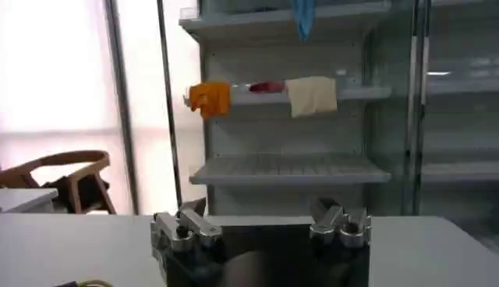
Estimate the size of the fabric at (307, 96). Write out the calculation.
Real size ≈ 19.2 cm
Edges: (289, 99), (335, 92)
Size in pixels = √((335 - 289)² + (99 - 92)²) = 47 px
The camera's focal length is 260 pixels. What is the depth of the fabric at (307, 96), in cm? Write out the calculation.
Distance = focal length × real size / size in pixels = 260 × 19.2 / 47 = 106.2 cm
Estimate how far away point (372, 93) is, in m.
1.089
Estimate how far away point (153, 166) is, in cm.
193.3
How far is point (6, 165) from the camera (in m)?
2.161
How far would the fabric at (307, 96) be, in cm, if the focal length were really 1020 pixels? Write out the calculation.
Distance = focal length × real size / size in pixels = 1020 × 19.2 / 47 = 416.7 cm
